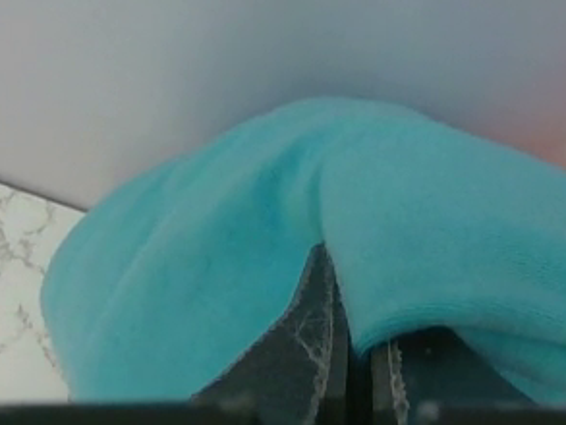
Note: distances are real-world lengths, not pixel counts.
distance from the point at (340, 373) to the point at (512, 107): 15.7 cm
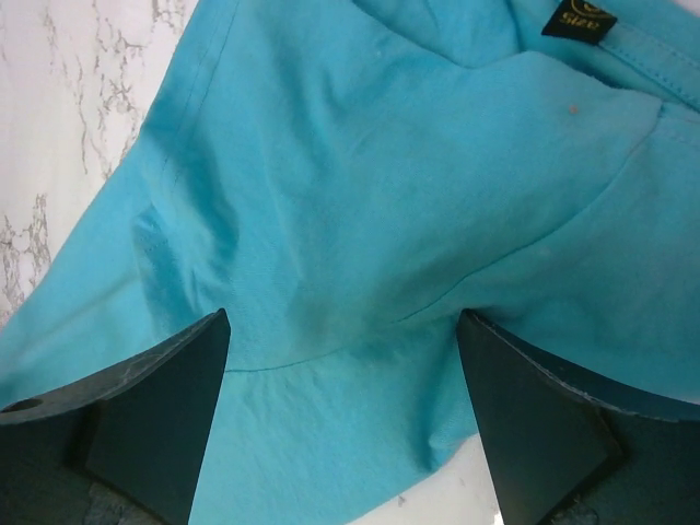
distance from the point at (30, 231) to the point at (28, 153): 5.2 cm
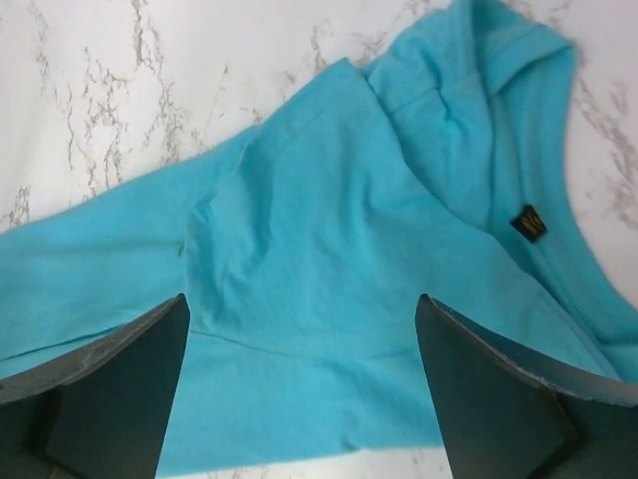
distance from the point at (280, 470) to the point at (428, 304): 19.1 cm
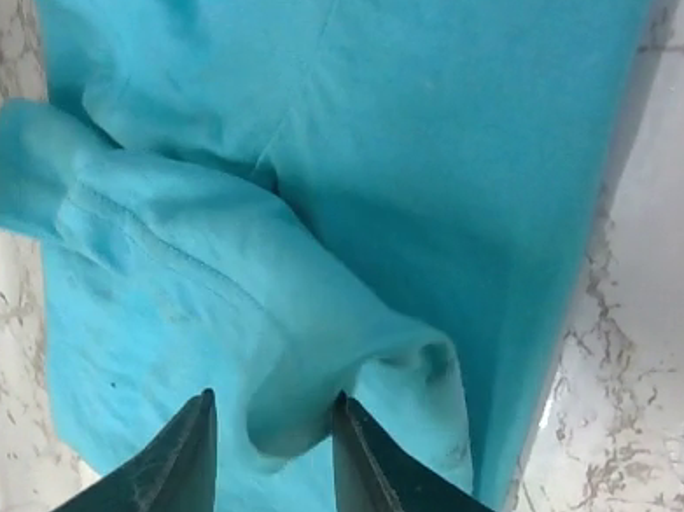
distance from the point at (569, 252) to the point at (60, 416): 24.9 cm
